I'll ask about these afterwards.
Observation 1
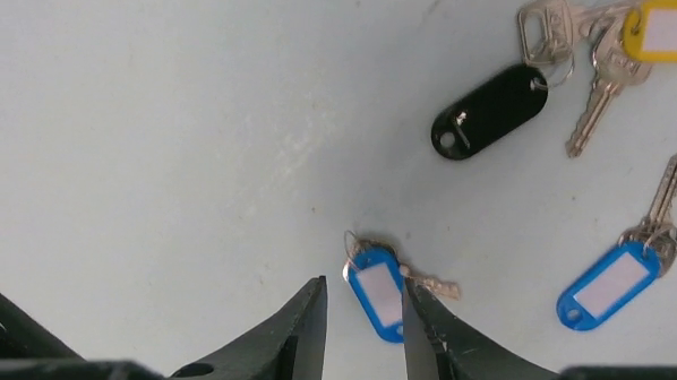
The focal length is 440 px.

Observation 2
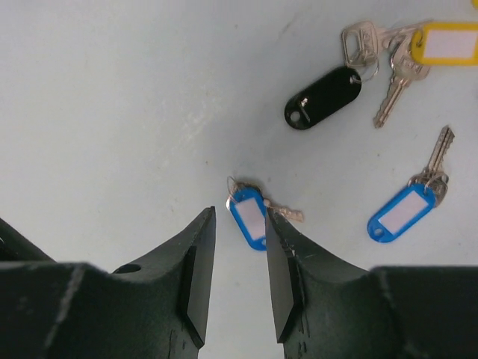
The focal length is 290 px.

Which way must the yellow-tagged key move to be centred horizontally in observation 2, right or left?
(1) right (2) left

2

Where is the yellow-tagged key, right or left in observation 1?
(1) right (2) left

1

